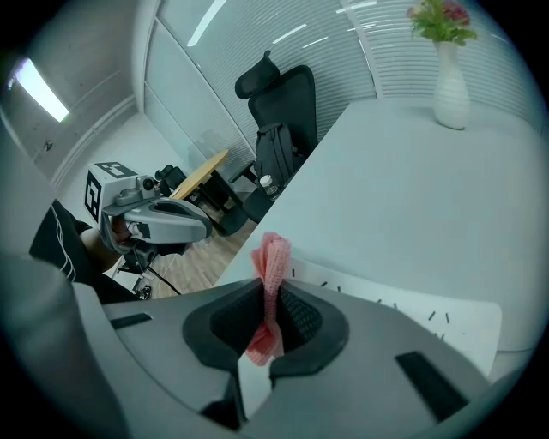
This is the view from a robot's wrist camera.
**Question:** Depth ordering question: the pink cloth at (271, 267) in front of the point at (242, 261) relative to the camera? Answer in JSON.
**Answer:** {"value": true}

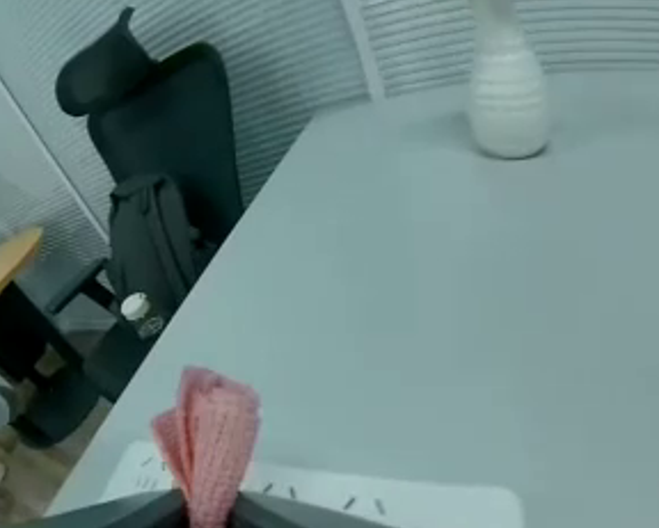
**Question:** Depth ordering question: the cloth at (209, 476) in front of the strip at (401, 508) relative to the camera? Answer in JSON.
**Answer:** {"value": true}

